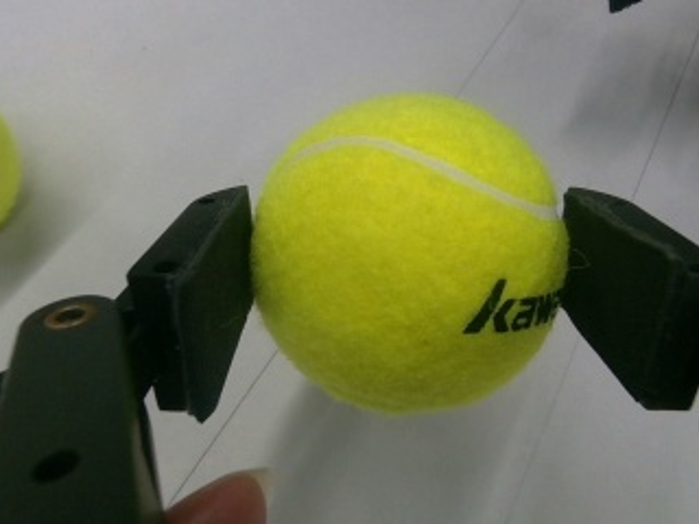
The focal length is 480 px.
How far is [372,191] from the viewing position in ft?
0.223

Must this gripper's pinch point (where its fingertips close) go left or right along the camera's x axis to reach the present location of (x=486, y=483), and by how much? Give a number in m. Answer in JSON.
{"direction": "right", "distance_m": 0.034}

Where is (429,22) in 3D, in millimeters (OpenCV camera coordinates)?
(43, -127, 249)

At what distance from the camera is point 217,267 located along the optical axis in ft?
0.264

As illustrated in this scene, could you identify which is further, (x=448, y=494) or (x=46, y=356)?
(x=448, y=494)

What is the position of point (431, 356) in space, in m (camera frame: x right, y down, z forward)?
(0.012, 0.014, 0.070)

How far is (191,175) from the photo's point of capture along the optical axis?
0.641 ft

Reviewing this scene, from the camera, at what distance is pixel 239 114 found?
0.694 feet

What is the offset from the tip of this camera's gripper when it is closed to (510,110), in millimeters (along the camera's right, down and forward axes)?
(67, -69, 117)

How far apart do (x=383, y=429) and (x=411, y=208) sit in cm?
11.0

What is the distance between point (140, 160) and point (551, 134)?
0.183m

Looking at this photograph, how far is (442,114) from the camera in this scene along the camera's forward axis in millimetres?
76

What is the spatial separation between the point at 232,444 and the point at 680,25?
0.322 meters

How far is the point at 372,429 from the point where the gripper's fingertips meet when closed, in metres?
0.078

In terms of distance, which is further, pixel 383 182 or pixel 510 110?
pixel 510 110

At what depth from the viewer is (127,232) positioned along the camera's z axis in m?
0.183

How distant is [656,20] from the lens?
26.4 cm

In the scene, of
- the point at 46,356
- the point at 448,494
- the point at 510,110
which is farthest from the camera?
the point at 510,110

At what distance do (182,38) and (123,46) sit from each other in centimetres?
2.7

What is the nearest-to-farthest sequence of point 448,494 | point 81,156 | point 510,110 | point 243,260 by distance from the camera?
point 243,260 → point 448,494 → point 81,156 → point 510,110

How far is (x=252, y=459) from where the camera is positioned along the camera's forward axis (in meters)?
0.150

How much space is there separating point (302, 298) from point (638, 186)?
198 mm

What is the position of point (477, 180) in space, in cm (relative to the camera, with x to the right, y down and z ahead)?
(1.9, -1.2, 6.8)

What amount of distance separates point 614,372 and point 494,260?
0.036m

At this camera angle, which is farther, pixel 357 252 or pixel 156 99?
pixel 156 99

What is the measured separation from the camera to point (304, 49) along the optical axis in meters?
0.233

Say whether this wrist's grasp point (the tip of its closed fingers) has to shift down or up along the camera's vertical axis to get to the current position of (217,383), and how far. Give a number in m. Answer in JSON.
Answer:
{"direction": "down", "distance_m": 0.025}
